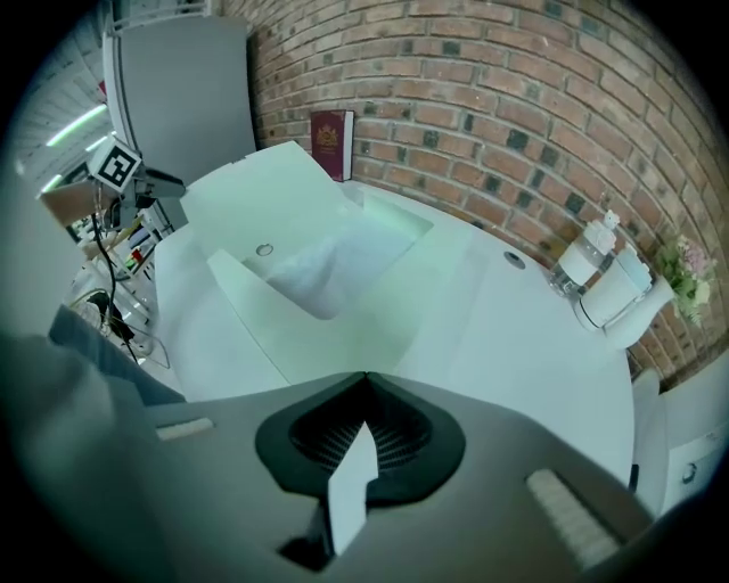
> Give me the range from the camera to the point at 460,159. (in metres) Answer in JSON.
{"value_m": 0.32}
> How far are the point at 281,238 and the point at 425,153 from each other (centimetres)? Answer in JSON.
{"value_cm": 40}
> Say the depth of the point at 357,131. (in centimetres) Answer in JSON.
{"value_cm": 40}
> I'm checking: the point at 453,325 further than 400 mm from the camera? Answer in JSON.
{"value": false}
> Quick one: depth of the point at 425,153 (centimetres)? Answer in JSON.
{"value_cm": 35}
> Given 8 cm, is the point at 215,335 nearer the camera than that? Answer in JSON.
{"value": false}
